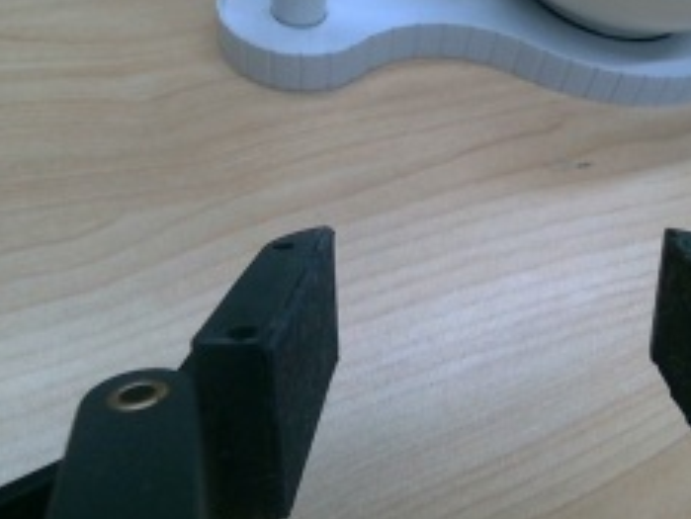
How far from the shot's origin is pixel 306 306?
0.285 feet

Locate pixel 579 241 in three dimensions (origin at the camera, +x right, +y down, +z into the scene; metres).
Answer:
(0.077, -0.006, 0.203)

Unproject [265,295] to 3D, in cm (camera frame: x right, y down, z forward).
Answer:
(-1.0, 0.4, 8.4)

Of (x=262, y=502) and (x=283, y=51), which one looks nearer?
(x=262, y=502)

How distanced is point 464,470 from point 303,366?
0.295 ft

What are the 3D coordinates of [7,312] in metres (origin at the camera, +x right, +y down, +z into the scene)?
(-0.085, 0.013, 0.178)

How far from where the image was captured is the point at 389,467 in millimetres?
160

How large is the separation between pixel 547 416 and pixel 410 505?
1.73 inches

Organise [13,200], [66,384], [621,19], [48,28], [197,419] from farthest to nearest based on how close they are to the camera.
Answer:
[48,28]
[621,19]
[13,200]
[66,384]
[197,419]

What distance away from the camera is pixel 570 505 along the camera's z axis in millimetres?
155

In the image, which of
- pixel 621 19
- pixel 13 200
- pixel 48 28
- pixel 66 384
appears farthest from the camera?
pixel 48 28

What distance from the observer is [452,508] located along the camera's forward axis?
6.09 inches

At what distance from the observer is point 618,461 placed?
0.532 ft

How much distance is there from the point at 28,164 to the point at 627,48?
217 millimetres

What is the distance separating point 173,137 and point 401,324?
9.8cm

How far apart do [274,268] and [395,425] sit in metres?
0.089

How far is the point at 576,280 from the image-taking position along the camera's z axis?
0.637ft

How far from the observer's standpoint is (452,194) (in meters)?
0.211

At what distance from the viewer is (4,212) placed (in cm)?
19.6

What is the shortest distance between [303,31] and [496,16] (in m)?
0.077

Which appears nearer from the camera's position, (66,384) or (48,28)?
(66,384)

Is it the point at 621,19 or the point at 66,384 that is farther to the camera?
the point at 621,19

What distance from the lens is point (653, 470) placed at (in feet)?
0.528
